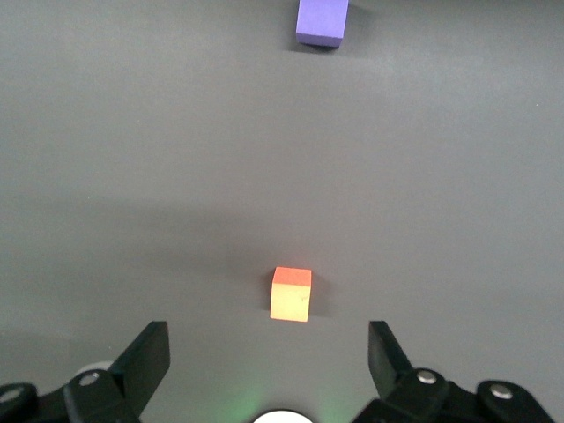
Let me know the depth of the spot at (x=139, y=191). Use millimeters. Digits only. 569
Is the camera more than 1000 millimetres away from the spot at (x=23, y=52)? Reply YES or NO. NO
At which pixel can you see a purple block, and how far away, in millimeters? (x=323, y=21), 431 millimetres
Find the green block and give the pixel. not in view
